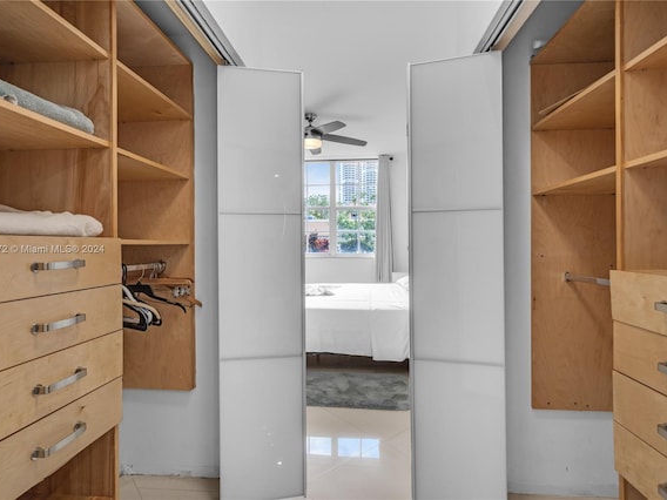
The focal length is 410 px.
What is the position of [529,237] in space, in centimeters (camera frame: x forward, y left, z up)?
(214, -102, 6)

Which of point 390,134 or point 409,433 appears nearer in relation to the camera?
point 409,433

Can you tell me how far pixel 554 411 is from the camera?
2.16 meters

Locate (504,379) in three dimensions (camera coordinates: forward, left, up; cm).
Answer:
(200, -83, -63)

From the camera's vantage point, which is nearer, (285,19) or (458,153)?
(458,153)

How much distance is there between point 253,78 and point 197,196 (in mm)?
699

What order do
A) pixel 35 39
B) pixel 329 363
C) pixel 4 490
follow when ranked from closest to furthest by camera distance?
pixel 4 490
pixel 35 39
pixel 329 363

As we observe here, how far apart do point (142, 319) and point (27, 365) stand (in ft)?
2.37

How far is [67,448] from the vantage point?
1.14 metres

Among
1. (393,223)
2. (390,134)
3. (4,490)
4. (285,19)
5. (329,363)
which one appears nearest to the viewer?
(4,490)

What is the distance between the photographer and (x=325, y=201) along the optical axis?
6.92 metres

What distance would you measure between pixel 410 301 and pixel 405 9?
68.7 inches

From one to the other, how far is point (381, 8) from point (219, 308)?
1989 mm

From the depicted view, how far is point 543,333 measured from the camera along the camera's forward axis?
214 cm

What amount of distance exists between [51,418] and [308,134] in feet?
11.6

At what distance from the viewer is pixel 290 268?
7.14 feet

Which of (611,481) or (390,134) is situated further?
(390,134)

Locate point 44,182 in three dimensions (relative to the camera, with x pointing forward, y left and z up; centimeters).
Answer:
(141, 101, 23)

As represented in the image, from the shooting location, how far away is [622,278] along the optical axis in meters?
1.28

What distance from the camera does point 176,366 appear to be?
7.34ft

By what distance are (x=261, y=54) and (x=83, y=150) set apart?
5.91 ft

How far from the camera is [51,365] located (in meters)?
1.08

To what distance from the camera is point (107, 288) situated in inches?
51.6
